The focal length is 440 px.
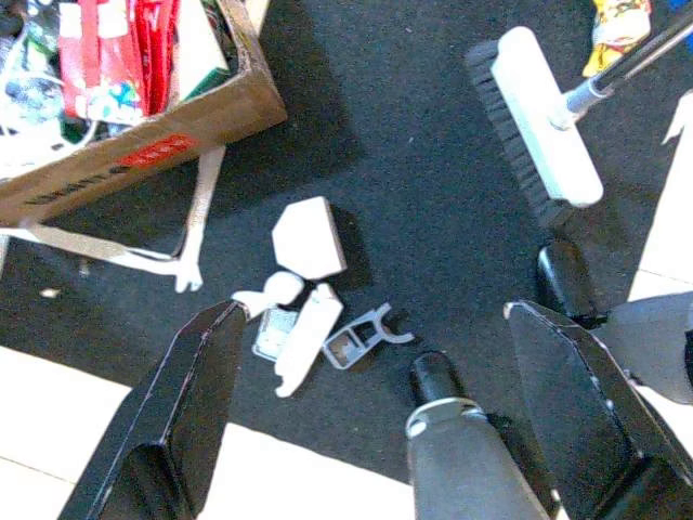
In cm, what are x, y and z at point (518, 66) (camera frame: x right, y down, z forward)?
(18.4, -20.8, 48.1)

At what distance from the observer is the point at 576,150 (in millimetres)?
479

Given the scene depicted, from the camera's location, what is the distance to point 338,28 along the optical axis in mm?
636

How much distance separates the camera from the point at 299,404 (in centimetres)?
65.2

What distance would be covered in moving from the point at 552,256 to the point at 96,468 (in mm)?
631

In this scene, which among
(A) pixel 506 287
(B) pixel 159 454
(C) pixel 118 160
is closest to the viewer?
(B) pixel 159 454

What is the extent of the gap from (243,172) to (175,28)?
8.26 inches

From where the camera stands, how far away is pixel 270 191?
646 mm

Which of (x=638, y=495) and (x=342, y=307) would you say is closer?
(x=638, y=495)

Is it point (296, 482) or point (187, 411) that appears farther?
point (296, 482)

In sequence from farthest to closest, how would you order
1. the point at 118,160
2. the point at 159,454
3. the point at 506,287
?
the point at 506,287
the point at 118,160
the point at 159,454

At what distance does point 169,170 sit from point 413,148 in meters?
0.363

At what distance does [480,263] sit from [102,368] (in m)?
0.598

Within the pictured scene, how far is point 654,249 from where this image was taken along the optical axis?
0.615 metres

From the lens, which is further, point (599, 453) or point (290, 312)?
point (290, 312)

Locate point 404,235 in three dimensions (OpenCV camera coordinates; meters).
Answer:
(0.078, -0.029, 0.632)

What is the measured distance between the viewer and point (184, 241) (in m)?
0.660

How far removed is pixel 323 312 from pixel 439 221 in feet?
0.687

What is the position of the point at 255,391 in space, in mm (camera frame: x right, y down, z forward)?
(-143, 203, 657)

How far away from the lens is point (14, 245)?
27.14 inches

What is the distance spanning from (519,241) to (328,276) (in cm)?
27.7

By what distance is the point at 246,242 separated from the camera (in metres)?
0.651

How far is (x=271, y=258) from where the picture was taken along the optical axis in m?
0.648
